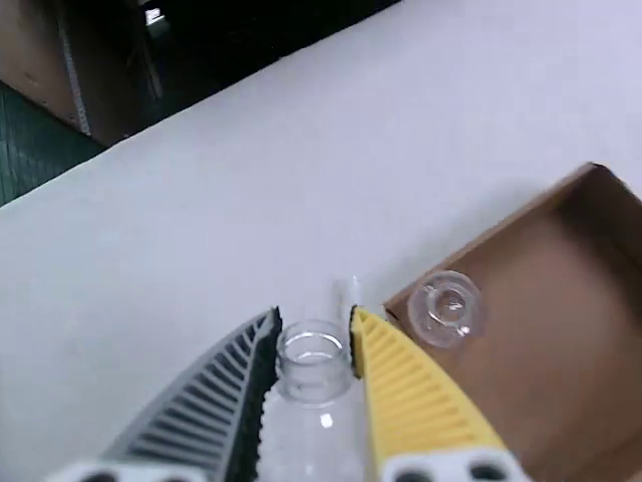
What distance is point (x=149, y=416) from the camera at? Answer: about 8.7 cm
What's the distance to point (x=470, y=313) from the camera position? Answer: about 30.6 cm
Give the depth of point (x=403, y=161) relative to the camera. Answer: about 35.2 cm
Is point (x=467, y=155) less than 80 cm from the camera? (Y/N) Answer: Y
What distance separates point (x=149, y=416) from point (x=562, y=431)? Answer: about 28.1 cm
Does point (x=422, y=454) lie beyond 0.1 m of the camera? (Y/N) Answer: N
